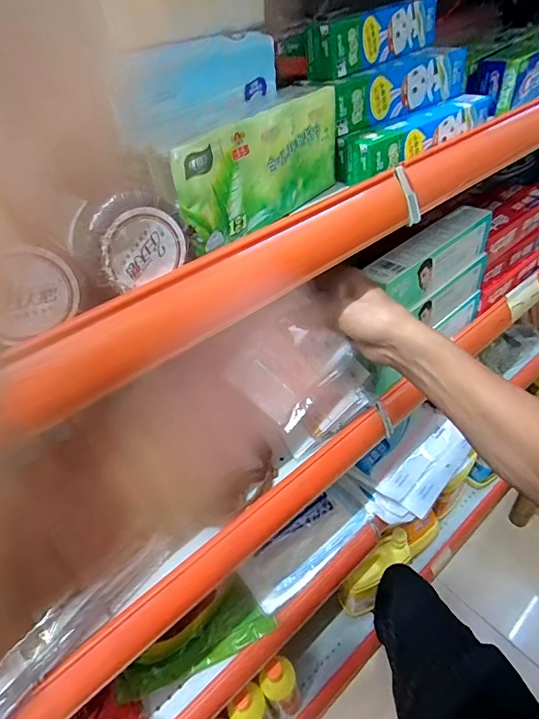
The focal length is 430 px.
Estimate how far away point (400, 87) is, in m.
0.341
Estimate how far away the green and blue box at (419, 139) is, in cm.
35.9
